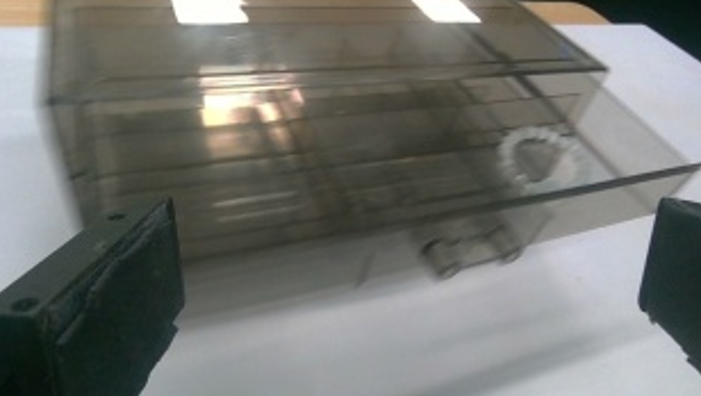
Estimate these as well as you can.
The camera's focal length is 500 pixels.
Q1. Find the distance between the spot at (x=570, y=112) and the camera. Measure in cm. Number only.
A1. 24.5

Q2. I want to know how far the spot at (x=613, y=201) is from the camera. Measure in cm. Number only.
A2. 18.4

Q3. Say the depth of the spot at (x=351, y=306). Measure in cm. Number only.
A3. 23.7

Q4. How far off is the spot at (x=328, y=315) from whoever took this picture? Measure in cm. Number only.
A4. 23.2

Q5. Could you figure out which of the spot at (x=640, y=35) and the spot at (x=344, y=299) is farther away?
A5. spot at (x=640, y=35)

